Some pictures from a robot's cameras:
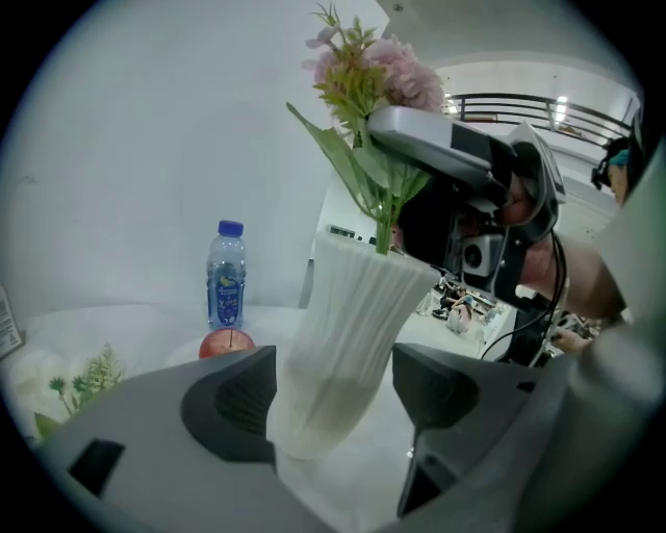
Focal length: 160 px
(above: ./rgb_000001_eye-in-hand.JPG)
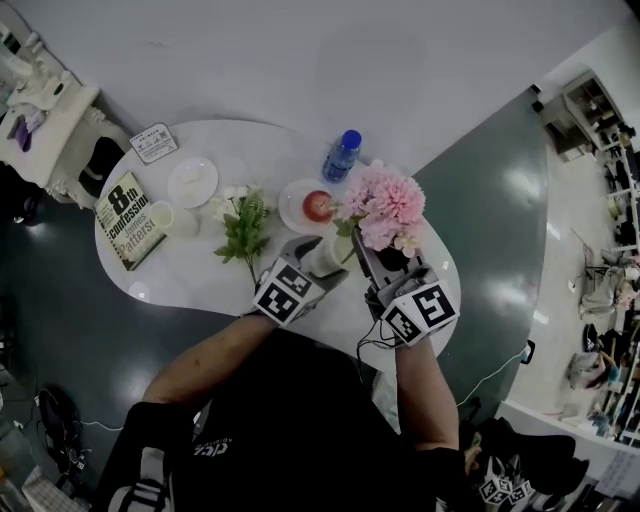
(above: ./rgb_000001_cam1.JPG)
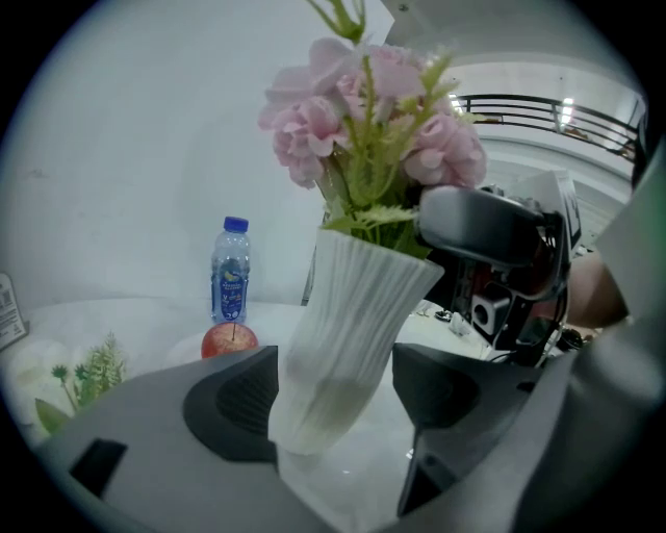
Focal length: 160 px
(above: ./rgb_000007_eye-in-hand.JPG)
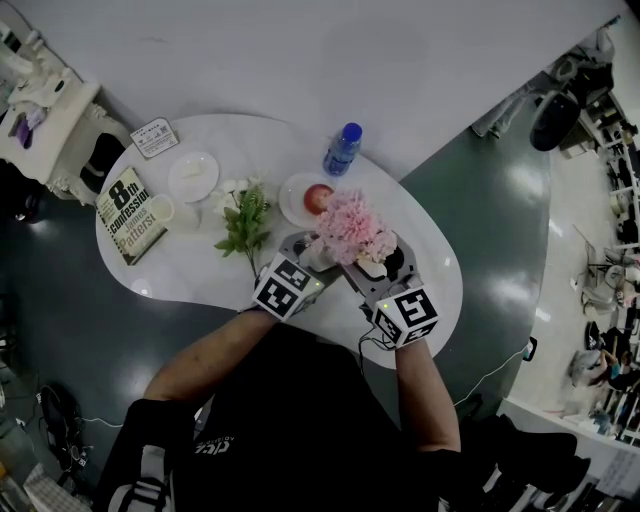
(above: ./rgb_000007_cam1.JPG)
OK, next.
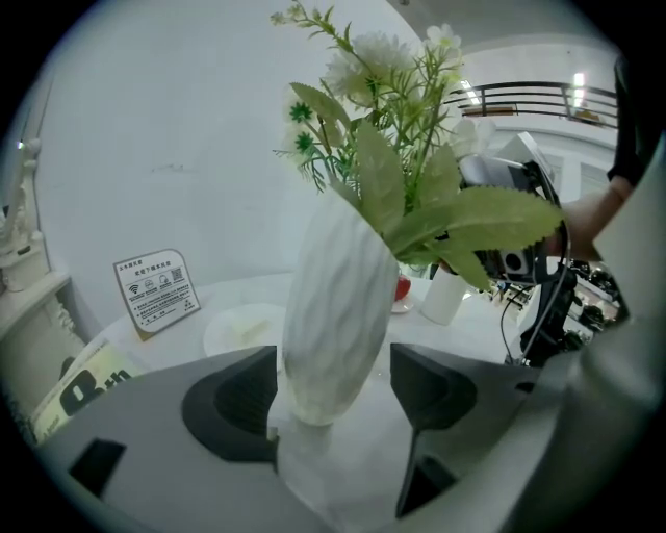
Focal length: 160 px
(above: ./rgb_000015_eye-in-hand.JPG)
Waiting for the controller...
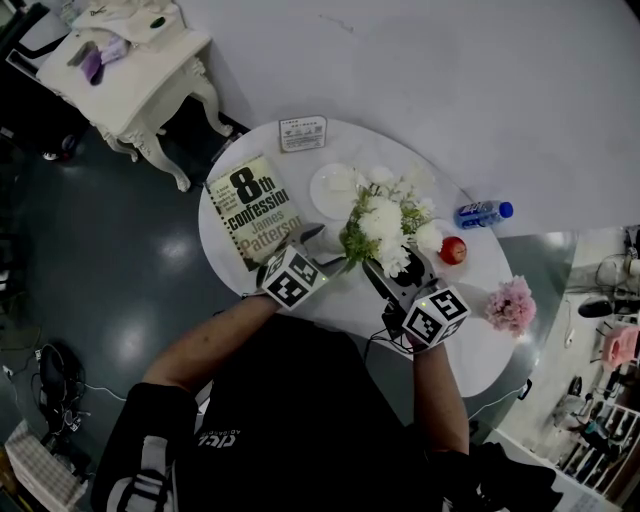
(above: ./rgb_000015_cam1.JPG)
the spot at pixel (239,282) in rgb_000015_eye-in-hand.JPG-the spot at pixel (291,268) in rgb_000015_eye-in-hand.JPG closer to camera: The spot at pixel (239,282) in rgb_000015_eye-in-hand.JPG
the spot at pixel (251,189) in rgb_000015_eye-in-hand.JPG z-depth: 347 mm
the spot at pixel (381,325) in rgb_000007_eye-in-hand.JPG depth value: 69 mm
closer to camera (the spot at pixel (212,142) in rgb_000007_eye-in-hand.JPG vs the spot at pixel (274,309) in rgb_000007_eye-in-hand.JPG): The spot at pixel (212,142) in rgb_000007_eye-in-hand.JPG
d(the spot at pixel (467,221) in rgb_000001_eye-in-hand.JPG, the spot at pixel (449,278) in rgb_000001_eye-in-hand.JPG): 57 mm
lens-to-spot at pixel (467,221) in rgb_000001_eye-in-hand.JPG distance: 103 mm
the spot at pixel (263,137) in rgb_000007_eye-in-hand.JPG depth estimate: 263 mm
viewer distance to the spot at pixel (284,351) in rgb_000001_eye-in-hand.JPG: 277 mm
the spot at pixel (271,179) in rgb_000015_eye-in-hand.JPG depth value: 361 mm
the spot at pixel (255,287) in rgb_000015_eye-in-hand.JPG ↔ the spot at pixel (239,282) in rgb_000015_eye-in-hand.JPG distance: 49 mm
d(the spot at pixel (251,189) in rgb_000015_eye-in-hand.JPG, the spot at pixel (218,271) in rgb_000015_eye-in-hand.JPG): 236 mm
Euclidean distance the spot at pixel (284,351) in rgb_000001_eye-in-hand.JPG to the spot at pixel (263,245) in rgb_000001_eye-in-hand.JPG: 246 mm
